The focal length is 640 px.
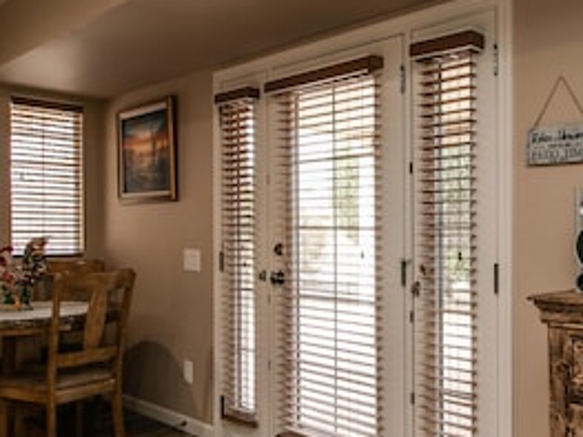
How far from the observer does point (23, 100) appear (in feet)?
16.0

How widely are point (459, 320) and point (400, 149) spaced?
798 millimetres

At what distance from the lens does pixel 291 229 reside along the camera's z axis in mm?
3446

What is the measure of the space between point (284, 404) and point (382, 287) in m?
1.00

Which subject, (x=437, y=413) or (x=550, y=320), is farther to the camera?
(x=437, y=413)

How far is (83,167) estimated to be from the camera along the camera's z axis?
16.7 feet

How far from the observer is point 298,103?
11.1ft

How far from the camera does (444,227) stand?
265 centimetres

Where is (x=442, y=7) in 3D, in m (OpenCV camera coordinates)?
(0.64, -0.89, 2.66)

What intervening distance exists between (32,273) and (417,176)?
2.54 metres

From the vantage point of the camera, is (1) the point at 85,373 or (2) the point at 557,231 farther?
(1) the point at 85,373

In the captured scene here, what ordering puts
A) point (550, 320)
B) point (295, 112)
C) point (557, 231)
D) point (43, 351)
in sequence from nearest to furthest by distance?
point (550, 320)
point (557, 231)
point (295, 112)
point (43, 351)

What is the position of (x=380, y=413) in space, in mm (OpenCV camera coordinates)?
(418, 897, 2903)

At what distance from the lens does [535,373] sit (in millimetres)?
2305

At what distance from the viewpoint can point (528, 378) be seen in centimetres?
232

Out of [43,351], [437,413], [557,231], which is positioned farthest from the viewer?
[43,351]

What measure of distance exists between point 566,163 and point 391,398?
4.36 feet

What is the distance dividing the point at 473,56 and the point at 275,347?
1878 mm

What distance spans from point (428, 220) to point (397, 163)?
1.02 feet

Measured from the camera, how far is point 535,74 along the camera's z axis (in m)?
2.31

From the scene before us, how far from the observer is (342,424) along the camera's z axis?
122 inches

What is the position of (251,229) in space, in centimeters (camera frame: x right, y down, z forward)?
(-20, 7, 373)
